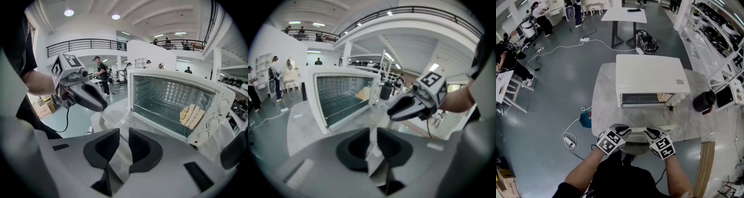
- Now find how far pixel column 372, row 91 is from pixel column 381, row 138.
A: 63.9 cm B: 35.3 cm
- B
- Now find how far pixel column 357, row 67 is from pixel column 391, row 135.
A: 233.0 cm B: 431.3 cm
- A
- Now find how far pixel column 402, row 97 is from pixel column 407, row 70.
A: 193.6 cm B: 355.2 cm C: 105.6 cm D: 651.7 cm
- D
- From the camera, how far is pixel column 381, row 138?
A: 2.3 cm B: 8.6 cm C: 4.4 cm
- B
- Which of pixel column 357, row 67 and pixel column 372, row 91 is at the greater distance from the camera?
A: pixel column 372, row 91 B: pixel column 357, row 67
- B
